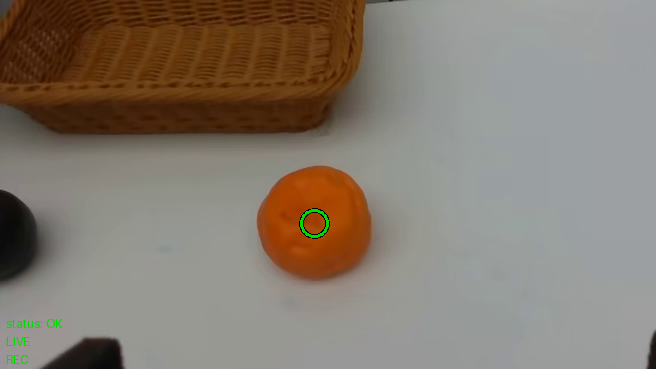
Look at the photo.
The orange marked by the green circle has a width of 7.1 centimetres.
